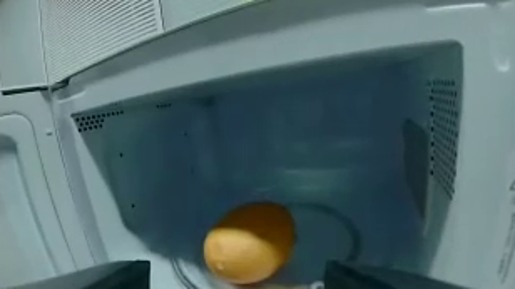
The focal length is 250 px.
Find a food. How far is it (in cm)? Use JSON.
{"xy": [251, 243], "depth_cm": 18.4}
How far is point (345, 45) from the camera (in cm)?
10.0
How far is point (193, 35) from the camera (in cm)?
13.2
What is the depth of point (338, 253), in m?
0.225
